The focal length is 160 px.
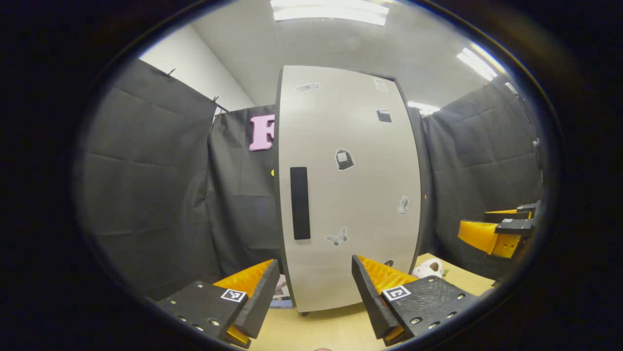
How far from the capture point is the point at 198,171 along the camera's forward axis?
910mm

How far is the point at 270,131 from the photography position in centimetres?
112.0

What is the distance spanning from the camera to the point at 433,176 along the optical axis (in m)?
1.00

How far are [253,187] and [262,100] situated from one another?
106.08 inches

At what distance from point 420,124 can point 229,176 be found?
1.70 m

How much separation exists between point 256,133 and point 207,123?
0.47m

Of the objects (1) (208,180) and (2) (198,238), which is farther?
(1) (208,180)

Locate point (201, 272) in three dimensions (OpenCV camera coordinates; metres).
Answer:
(-0.737, 0.726, 0.674)

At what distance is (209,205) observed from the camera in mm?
927

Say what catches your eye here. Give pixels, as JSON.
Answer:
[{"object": "tall pale cabinet door", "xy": [350, 195]}, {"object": "black vertical handle", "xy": [300, 203]}]

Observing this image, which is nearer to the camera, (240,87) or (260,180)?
(260,180)

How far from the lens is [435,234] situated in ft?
2.93

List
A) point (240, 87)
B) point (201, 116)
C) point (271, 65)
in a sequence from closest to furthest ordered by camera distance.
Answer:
point (201, 116) < point (271, 65) < point (240, 87)

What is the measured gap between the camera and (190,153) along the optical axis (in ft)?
2.79

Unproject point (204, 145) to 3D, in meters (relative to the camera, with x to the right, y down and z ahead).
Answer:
(-0.823, -0.291, 0.986)

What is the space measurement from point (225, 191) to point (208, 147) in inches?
17.47

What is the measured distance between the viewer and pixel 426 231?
0.93 m

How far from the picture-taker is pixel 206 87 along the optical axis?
4.236ft
